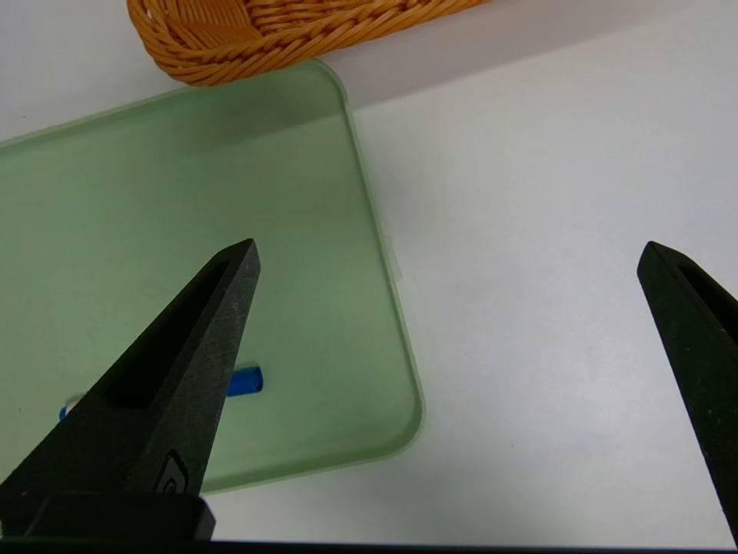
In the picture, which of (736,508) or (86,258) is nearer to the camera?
(736,508)

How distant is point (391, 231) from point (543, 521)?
0.725ft

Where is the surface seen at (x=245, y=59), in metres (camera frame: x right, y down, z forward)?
(-0.061, -0.108, 0.253)

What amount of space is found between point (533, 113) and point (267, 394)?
26.0 centimetres

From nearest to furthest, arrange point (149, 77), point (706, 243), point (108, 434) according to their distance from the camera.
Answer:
point (108, 434), point (706, 243), point (149, 77)

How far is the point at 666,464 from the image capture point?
31.3cm

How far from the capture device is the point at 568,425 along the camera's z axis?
322mm

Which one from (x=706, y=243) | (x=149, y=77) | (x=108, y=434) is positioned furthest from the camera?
(x=149, y=77)

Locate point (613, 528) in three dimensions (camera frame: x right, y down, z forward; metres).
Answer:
(0.164, 0.169, 0.321)

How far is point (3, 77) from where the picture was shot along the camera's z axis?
1.201 feet

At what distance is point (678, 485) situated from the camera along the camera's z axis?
1.027ft

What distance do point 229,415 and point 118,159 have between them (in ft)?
0.63

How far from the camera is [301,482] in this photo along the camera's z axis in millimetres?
353

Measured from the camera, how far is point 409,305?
1.096ft

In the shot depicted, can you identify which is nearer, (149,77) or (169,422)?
(169,422)

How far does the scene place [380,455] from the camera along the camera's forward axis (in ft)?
1.12

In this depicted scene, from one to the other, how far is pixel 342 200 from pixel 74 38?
21.8 centimetres

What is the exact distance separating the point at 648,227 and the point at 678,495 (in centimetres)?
17.9

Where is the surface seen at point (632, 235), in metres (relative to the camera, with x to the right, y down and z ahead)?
(0.170, -0.027, 0.309)

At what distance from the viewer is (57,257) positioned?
368 mm

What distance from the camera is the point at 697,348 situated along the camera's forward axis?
88 mm

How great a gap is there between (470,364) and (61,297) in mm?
292

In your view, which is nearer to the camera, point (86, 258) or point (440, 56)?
point (440, 56)
